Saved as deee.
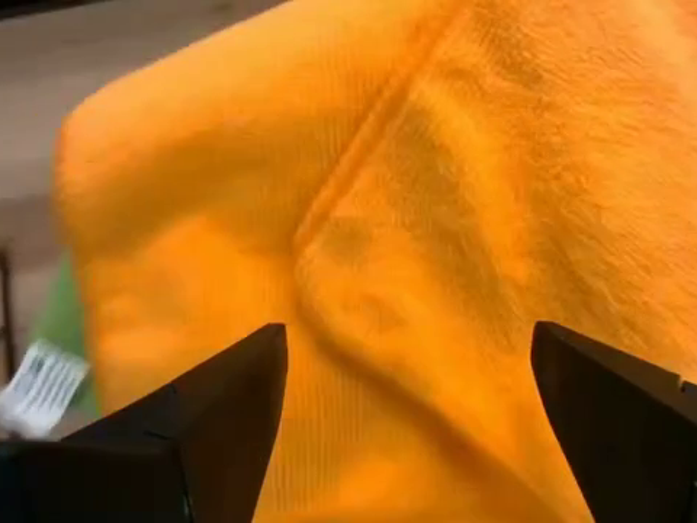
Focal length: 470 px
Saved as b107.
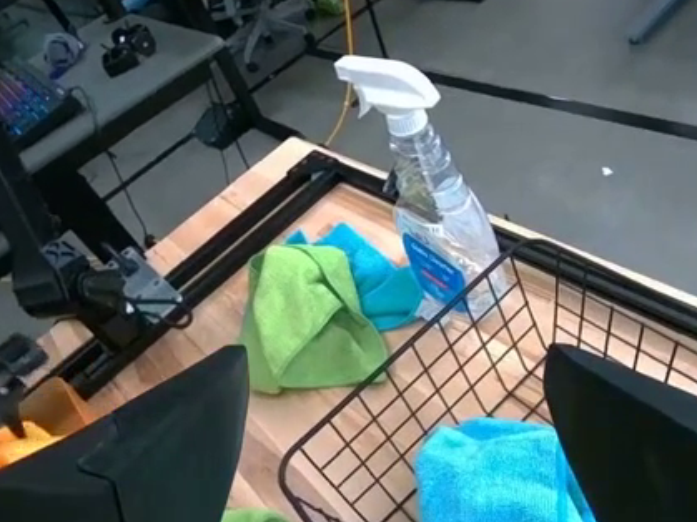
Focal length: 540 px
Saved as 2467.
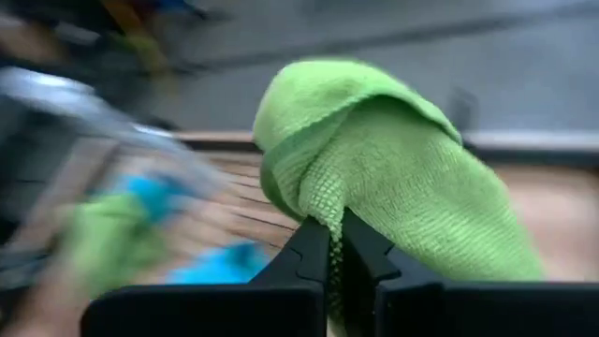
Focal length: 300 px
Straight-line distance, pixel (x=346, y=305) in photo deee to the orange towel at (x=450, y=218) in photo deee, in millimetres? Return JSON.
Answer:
{"value_mm": 37}
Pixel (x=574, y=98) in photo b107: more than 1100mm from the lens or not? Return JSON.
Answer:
{"value": true}
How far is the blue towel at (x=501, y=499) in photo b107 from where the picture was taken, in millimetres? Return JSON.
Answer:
{"value_mm": 357}
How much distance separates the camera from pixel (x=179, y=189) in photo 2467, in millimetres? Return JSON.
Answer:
{"value_mm": 517}
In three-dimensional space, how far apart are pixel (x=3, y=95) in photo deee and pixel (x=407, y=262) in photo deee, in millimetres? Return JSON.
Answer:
{"value_mm": 174}
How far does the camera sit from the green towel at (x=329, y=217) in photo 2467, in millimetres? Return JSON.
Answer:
{"value_mm": 93}
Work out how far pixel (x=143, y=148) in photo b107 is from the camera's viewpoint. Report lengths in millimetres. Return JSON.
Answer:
{"value_mm": 3253}
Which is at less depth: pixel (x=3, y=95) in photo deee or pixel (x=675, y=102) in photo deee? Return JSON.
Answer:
{"value": "pixel (x=675, y=102) in photo deee"}
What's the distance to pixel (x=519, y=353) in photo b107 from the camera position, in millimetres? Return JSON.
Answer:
{"value_mm": 516}
